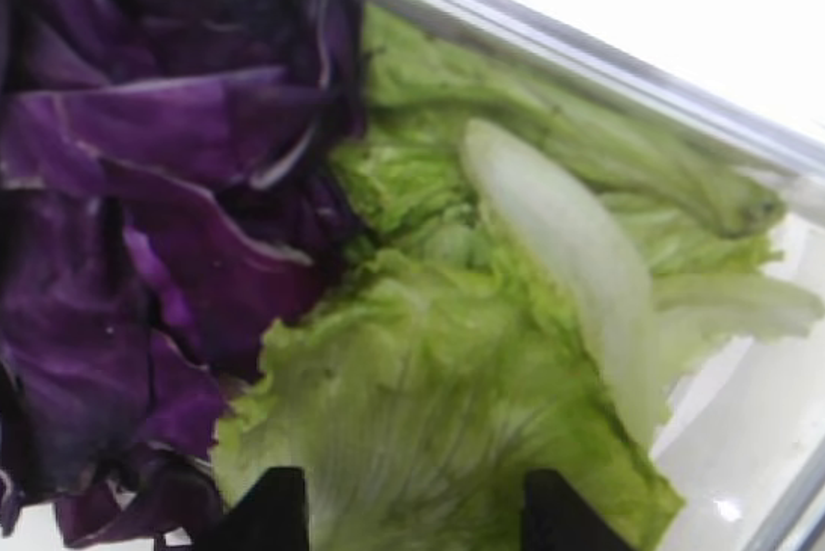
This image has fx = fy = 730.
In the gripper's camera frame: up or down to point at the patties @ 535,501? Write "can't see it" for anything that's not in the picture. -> can't see it
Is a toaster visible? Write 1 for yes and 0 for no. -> 0
